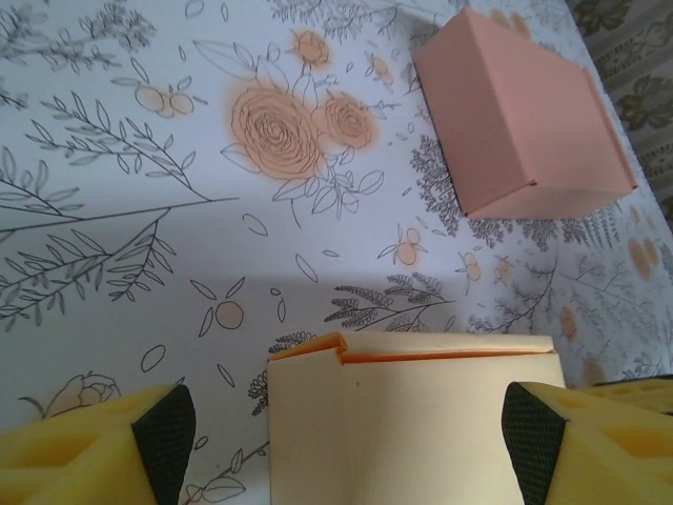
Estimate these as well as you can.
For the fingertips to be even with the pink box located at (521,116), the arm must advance 15.0 cm.
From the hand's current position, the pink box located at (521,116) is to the right.
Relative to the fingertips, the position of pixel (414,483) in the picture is lower.
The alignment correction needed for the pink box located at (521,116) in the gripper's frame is 9.1 cm right and 4.4 cm up.
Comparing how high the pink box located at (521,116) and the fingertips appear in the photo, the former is higher.
